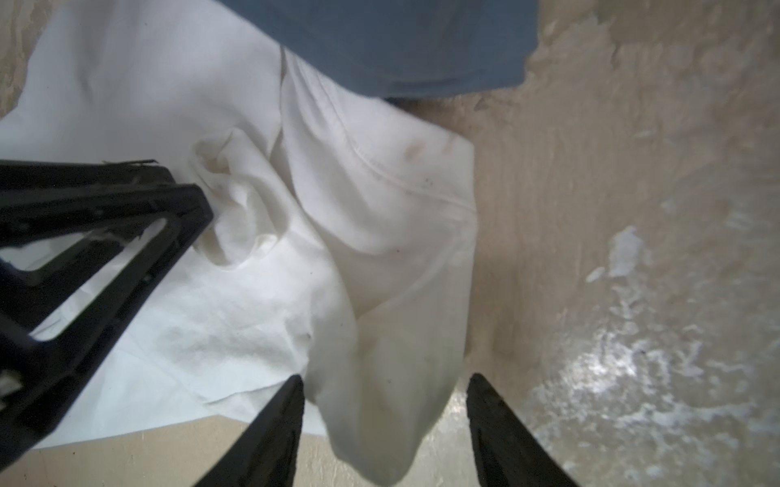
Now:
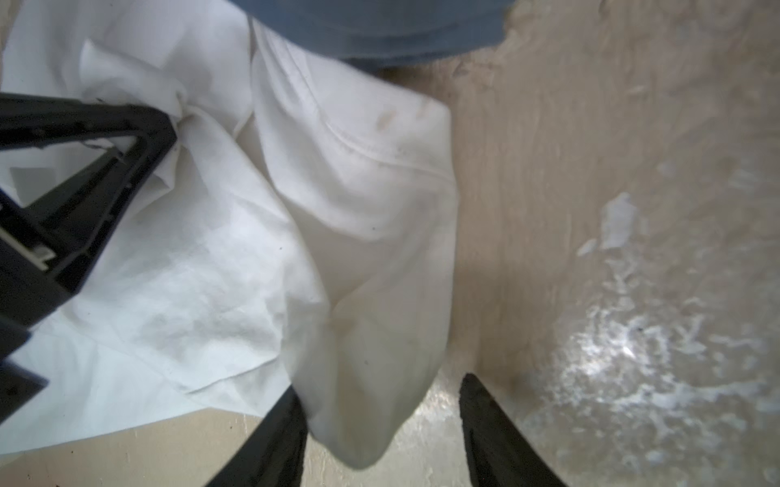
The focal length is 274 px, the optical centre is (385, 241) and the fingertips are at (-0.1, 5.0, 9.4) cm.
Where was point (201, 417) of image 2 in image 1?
[211, 423]
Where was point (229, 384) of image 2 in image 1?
[245, 398]
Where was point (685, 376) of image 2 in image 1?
[683, 396]
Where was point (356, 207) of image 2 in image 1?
[381, 230]
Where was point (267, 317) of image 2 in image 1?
[286, 337]
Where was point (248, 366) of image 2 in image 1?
[265, 383]
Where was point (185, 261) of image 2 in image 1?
[202, 276]
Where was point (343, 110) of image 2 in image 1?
[372, 139]
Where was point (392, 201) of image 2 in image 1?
[417, 226]
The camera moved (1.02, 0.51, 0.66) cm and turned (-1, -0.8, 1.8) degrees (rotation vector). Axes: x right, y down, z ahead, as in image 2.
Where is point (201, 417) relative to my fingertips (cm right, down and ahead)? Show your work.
In image 1: (211, 423)
Lens distortion: small
Corrected for the turn = (211, 423) rotated by (1, 0.8, -1.8) degrees = (224, 420)
Disparity in x = 224 - 201 = 23 px
Pixels from centre = 224 - 385 = -161 px
Depth = (focal length · move right - pixels from centre · move ahead) / disparity = (274 · 1.02 - (-161) · 0.66) / 23 = (279.48 - (-106.26)) / 23 = 385.74 / 23 = 16.8 cm
Right of the camera ≈ -11.4 cm
Down from the camera ≈ 10.2 cm
Offset = (right, down, depth) - fingertips = (-11.4, 10.2, 16.8) - (-0.1, 5.0, 9.4) = (-11.3, 5.2, 7.4) cm
Between the fingers? no
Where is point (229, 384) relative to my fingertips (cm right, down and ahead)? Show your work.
In image 1: (245, 398)
Lens distortion: small
Corrected for the turn = (245, 398) rotated by (1, 0.8, -1.8) degrees = (256, 395)
Disparity in x = 256 - 229 = 27 px
Pixels from centre = 256 - 385 = -129 px
Depth = (focal length · move right - pixels from centre · move ahead) / disparity = (274 · 1.02 - (-129) · 0.66) / 27 = (279.48 - (-85.14)) / 27 = 364.62 / 27 = 13.5 cm
Right of the camera ≈ -7.7 cm
Down from the camera ≈ 6.7 cm
Offset = (right, down, depth) - fingertips = (-7.7, 6.7, 13.5) - (-0.1, 5.0, 9.4) = (-7.6, 1.7, 4.1) cm
Between the fingers? no
